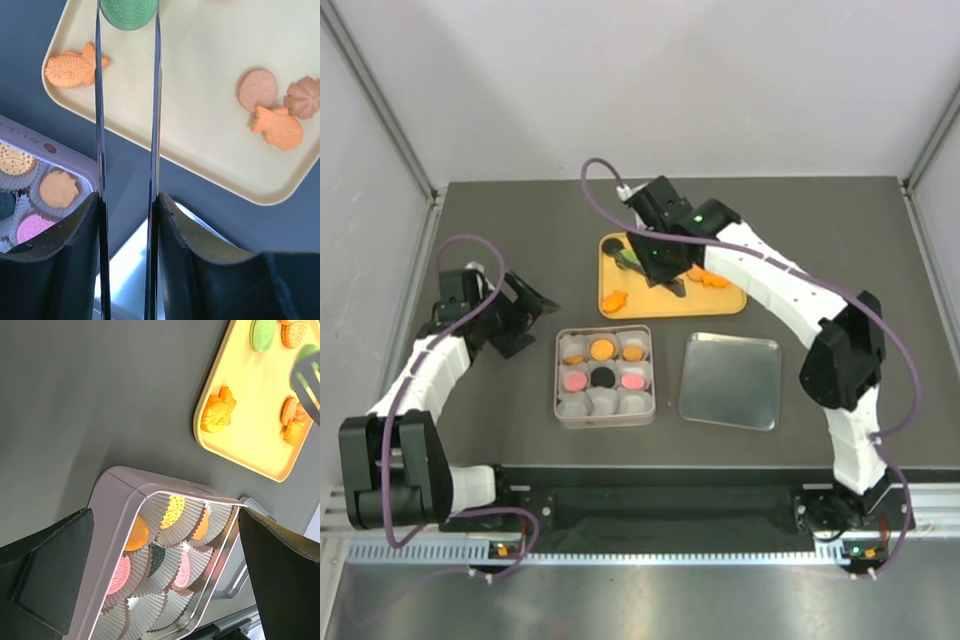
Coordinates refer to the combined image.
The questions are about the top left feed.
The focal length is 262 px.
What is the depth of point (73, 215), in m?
0.105
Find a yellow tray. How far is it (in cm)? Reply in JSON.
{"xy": [202, 134], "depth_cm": 29.1}
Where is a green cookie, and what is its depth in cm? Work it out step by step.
Location: (129, 10)
Endpoints: (103, 15), (154, 15)
Span in the image = 154 - 103 = 51 px
True span ≈ 3.9 cm
Depth = focal length · true span / span in the image = 262 · 3.9 / 51 = 20.0 cm
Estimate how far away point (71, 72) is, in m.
0.258
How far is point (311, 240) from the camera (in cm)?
32.8
